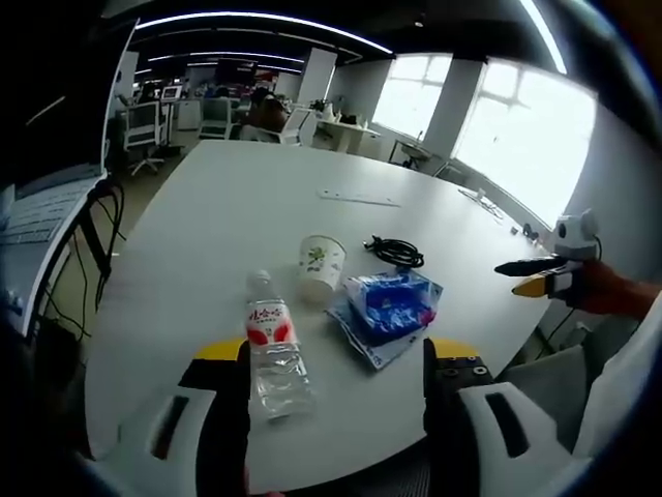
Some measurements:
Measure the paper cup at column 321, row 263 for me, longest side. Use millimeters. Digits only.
99
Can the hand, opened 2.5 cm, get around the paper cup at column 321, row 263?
No.
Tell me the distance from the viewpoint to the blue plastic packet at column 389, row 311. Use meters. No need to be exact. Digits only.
0.29
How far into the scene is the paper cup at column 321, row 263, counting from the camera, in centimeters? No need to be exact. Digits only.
29
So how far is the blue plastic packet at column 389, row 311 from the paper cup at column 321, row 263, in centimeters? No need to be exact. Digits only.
12
